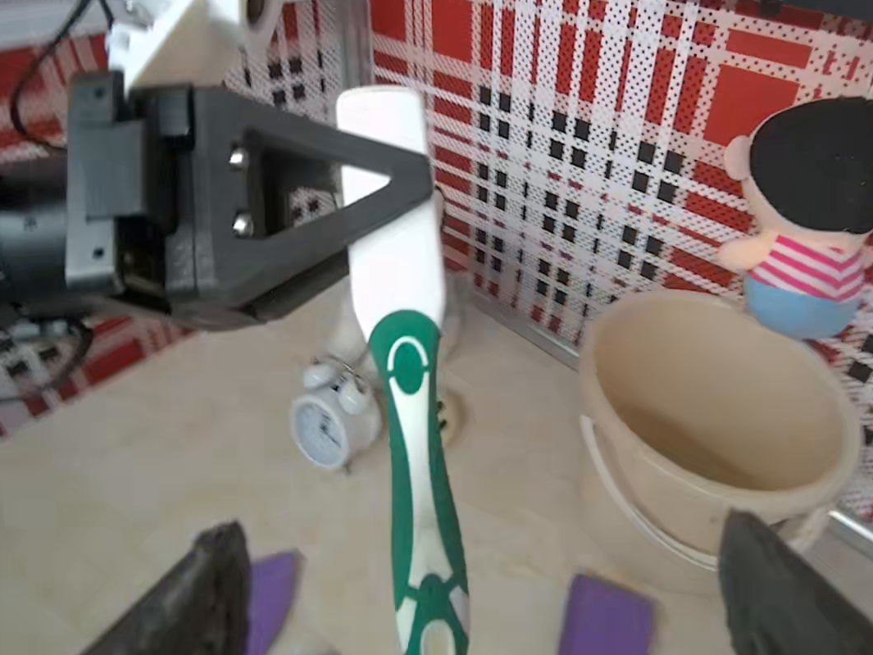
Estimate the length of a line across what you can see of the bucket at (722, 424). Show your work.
Real size ~ 20.4 cm
Edge pixels: (584, 443), (861, 439)
Size in pixels = sqrt((861 - 584)**2 + (443 - 439)**2) = 277 px
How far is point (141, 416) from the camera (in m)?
0.61
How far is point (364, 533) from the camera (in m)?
0.53
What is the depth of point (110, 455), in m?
0.58
